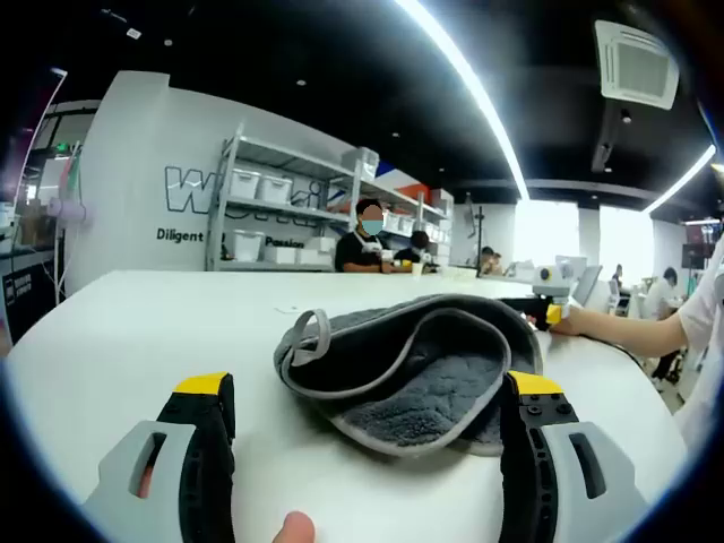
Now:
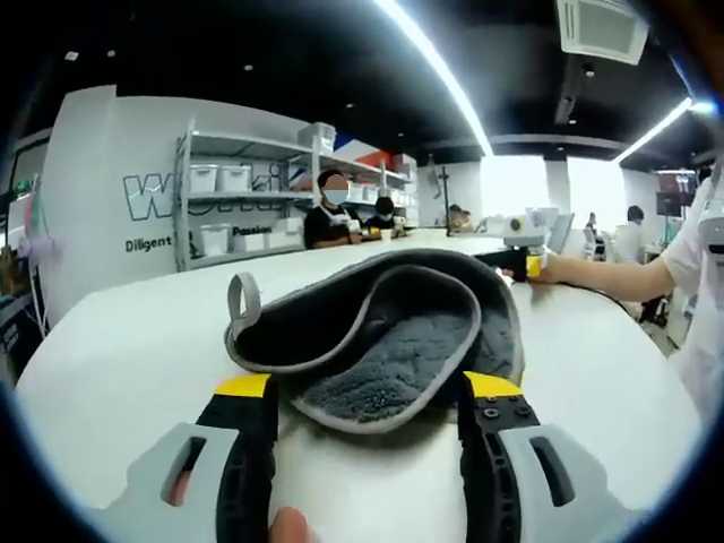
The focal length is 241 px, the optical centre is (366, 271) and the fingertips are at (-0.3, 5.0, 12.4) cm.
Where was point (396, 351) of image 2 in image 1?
[436, 386]
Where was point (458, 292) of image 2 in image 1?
[493, 337]
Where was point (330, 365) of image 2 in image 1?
[373, 392]
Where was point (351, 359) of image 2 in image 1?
[392, 388]
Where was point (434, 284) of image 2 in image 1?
[472, 328]
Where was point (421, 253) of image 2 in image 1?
[464, 299]
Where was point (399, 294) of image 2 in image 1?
[440, 334]
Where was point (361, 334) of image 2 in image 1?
[403, 367]
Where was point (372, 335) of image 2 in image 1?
[413, 369]
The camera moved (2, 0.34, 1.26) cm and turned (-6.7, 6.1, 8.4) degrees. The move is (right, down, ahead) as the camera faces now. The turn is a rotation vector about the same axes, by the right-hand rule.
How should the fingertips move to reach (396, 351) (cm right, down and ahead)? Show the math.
Match in image 1: (436, 386)
Lens distortion: too large to triangulate
Depth ≈ 13.1 cm
Right of the camera ≈ 1.7 cm
Down from the camera ≈ 4.5 cm
Offset = (right, down, depth) - fingertips = (1.7, 4.5, 13.1) - (-0.3, 5.0, 12.4) = (2.0, -0.5, 0.7) cm
Between the fingers? maybe
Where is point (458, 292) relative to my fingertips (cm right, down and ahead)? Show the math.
Match in image 1: (493, 337)
Lens distortion: too large to triangulate
Depth ≈ 16.0 cm
Right of the camera ≈ 6.5 cm
Down from the camera ≈ 1.5 cm
Offset = (right, down, depth) - fingertips = (6.5, 1.5, 16.0) - (-0.3, 5.0, 12.4) = (6.8, -3.5, 3.6) cm
Between the fingers? no
